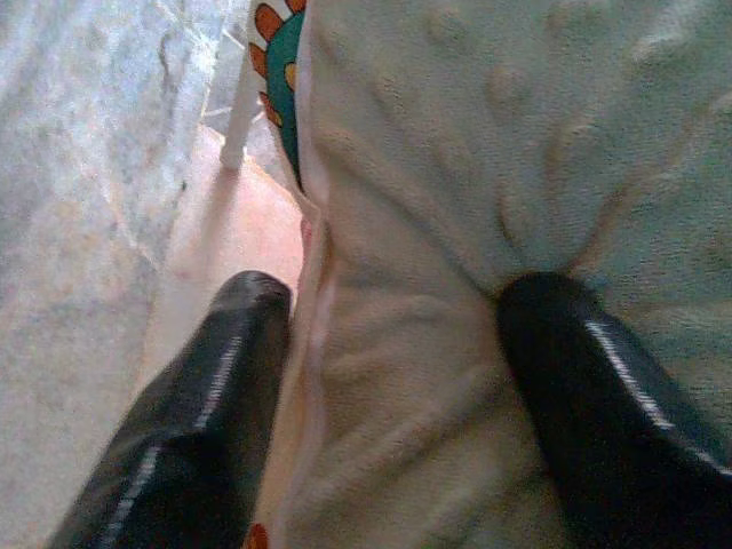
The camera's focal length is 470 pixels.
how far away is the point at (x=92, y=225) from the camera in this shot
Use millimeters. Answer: Looks like 430 millimeters.
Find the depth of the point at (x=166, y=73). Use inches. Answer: Depth: 19.4 inches.
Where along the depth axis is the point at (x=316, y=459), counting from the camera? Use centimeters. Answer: Somewhere near 9.0 centimeters.
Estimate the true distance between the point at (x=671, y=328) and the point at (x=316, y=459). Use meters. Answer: 0.070 meters
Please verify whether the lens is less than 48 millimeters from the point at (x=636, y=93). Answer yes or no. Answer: No
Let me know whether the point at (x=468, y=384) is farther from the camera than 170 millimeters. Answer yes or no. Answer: No
